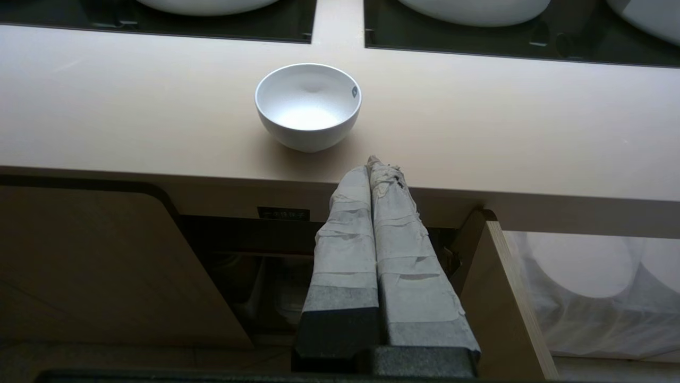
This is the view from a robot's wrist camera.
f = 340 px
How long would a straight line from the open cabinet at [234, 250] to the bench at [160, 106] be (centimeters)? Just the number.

46.2

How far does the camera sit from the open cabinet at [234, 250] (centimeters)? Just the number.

82.4

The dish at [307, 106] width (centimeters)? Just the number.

11.5

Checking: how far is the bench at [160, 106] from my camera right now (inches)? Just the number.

17.2

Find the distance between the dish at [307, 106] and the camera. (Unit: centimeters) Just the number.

42.3

